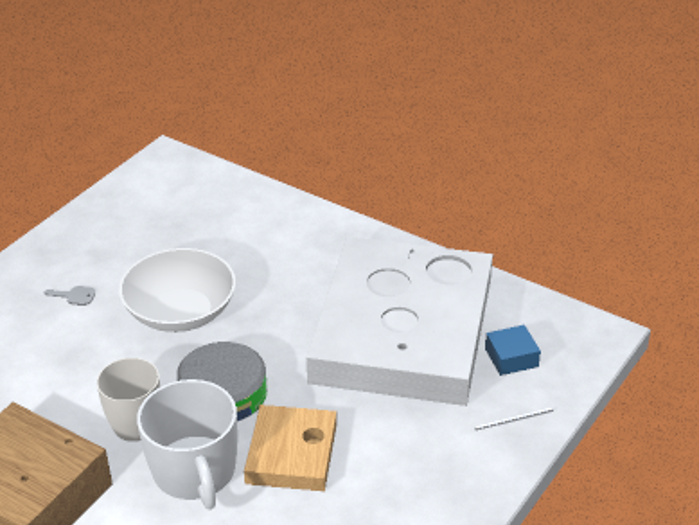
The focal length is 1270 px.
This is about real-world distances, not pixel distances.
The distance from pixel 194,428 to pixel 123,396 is 81 millimetres.
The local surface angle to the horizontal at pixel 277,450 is 0 deg.
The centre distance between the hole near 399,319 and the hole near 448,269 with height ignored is 93 millimetres.
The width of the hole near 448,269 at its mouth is 48 millimetres.
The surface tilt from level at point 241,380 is 1 deg.
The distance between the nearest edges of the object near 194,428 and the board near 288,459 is 10 millimetres.
